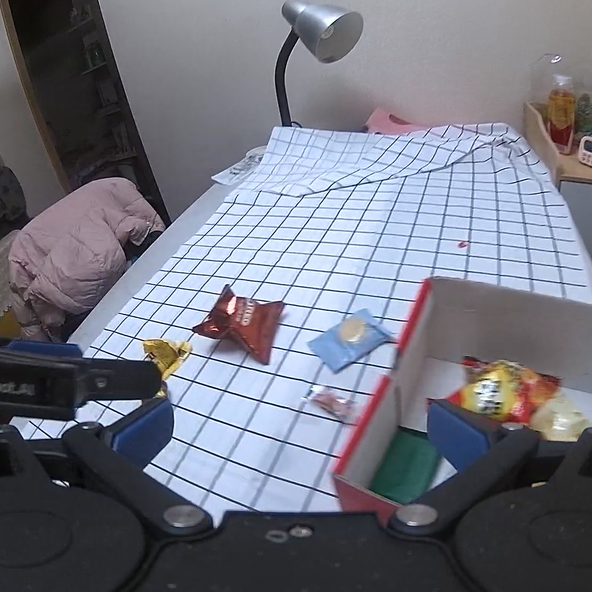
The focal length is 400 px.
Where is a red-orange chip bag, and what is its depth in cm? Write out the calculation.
Position in the image: (241, 319)
Endpoints: (214, 305), (274, 333)
Size in pixels = √((274 − 214)² + (333 − 305)²) = 66 px
Actual size ≈ 8.1 cm
Distance from the camera = focal length × actual size ÷ size in pixels = 400 × 8.1 ÷ 66 = 49.1 cm
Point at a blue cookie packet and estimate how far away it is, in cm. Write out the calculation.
Position in the image: (350, 340)
Endpoints: (320, 357), (379, 322)
Size in pixels = √((379 − 320)² + (357 − 322)²) = 69 px
Actual size ≈ 7.9 cm
Distance from the camera = focal length × actual size ÷ size in pixels = 400 × 7.9 ÷ 69 = 45.8 cm
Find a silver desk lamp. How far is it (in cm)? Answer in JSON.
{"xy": [329, 32], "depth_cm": 65.2}
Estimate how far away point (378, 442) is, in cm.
30.2
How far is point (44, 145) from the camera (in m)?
1.77
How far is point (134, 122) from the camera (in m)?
1.23
